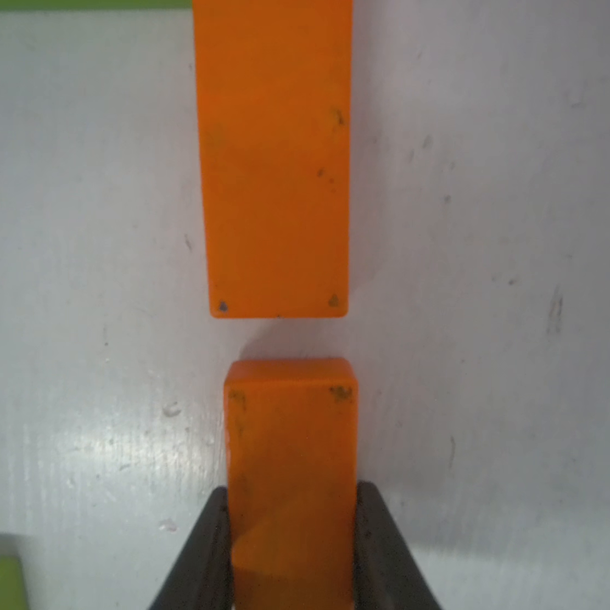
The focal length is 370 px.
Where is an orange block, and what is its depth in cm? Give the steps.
Pixel: (272, 4)
Edge pixels: (199, 136), (348, 136)
Size in the image = 348 − 199 = 149 px
Actual size ≈ 2.9 cm
Distance = focal length × actual size / size in the image = 370 × 2.9 / 149 = 7.2 cm
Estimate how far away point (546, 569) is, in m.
0.10
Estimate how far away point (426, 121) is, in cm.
8.2
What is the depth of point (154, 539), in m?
0.10
